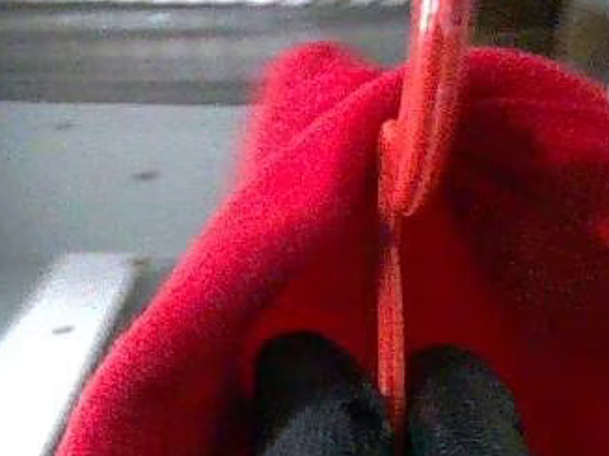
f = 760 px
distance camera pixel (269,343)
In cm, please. About 8.3 cm
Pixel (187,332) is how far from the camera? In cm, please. About 7.9 cm
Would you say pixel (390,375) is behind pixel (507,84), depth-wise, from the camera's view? No
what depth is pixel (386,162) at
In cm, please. About 9.9 cm
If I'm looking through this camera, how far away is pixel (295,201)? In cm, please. About 9.3 cm
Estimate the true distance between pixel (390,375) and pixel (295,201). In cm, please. About 2.5 cm
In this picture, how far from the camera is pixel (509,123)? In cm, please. About 11.3 cm
